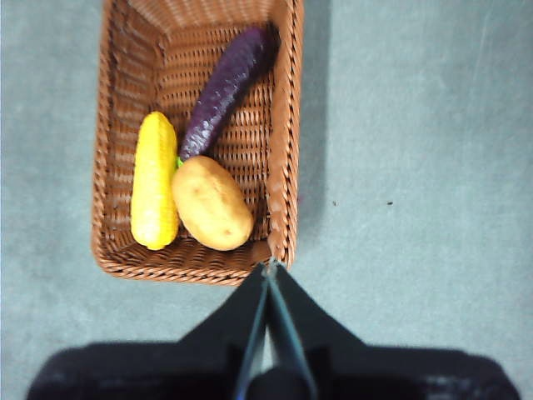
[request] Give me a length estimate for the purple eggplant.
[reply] About 0.157 m, I think.
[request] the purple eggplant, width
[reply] Looks like 0.034 m.
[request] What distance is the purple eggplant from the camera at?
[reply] That's 0.345 m.
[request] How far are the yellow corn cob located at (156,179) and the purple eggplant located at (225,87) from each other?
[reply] They're about 0.107 m apart.
